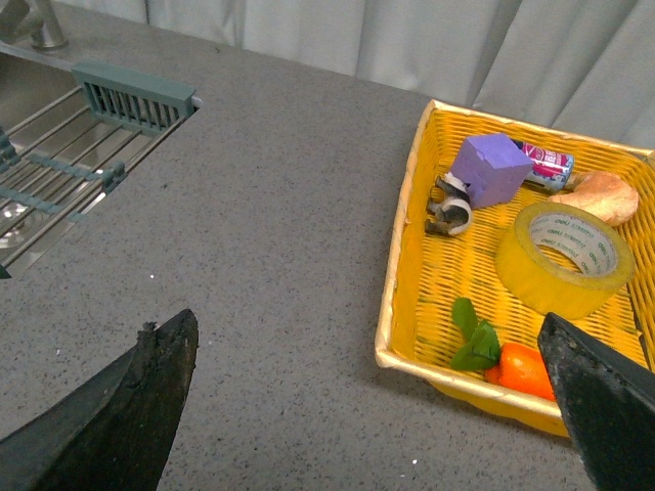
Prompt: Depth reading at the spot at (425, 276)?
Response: 398 mm

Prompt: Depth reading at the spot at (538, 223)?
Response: 419 mm

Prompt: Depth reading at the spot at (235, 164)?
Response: 497 mm

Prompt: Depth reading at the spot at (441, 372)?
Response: 262 mm

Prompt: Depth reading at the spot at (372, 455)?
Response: 291 mm

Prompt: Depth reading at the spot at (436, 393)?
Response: 327 mm

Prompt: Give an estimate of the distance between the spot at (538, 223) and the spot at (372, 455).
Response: 286 mm

